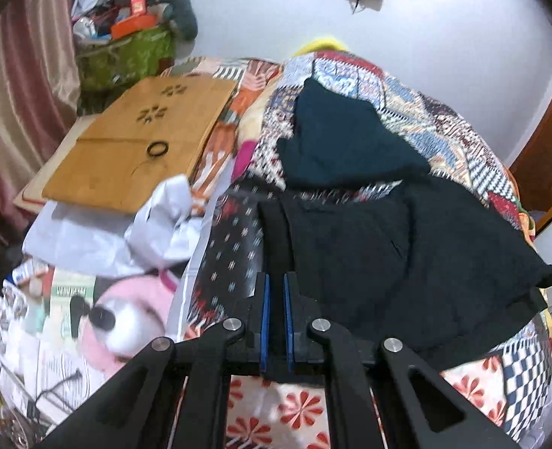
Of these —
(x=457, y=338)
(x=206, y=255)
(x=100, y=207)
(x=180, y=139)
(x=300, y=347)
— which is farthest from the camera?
(x=180, y=139)

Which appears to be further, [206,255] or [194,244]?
[194,244]

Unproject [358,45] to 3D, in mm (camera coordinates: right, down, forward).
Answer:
(524, -1136, 1077)

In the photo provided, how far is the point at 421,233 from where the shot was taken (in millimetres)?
214

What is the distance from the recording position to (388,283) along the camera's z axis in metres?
0.183

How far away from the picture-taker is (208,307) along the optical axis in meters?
0.211

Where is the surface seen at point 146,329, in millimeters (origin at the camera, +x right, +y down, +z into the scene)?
(-147, 119, 214)

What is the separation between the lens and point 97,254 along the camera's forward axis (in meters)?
0.330

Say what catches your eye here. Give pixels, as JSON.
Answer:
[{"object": "green-and-white printed sheet", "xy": [66, 297]}]

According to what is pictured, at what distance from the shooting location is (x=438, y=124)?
538 mm

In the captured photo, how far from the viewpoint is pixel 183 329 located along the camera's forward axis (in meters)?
0.206

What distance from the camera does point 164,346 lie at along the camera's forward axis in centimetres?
6.1

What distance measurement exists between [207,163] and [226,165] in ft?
0.126

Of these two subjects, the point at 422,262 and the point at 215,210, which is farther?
the point at 215,210

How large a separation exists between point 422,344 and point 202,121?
51.2cm

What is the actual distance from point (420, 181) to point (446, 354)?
235 millimetres

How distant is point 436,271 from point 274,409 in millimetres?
195

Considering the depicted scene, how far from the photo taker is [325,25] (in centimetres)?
99.7
